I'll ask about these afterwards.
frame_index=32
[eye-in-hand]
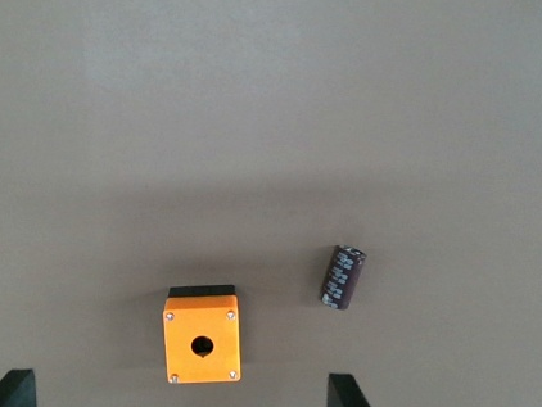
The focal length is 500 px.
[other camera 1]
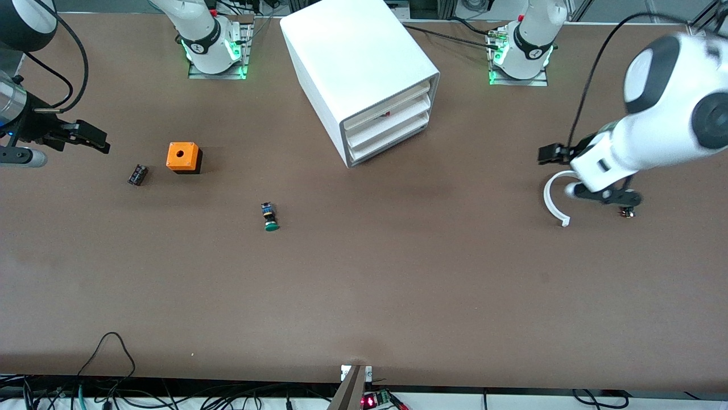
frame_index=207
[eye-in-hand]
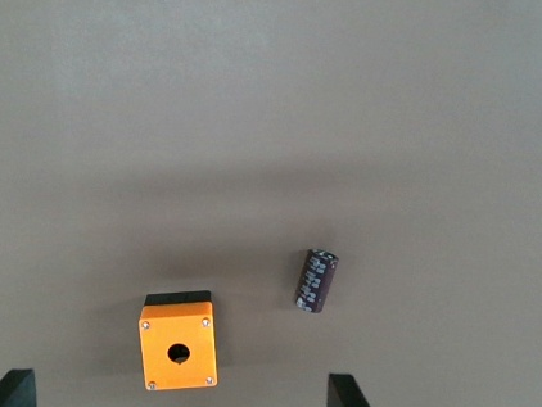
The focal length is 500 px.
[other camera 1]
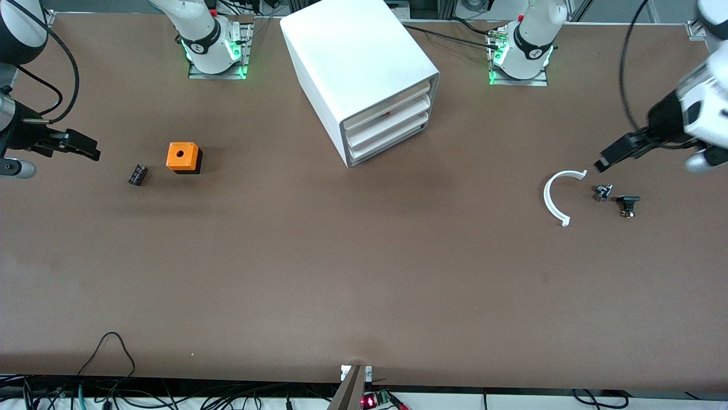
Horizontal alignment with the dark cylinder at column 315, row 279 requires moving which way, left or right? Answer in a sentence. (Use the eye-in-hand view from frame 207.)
Compared with the jaws, the dark cylinder at column 315, row 279 is off to the right.

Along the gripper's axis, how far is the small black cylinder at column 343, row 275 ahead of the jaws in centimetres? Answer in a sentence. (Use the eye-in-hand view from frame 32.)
The fingertips would come level with the small black cylinder at column 343, row 275 after a forward move of 34.0 cm.

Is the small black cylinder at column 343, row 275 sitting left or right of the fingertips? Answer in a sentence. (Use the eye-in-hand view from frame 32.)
To bring the tool in line with the small black cylinder at column 343, row 275, nudge it right.

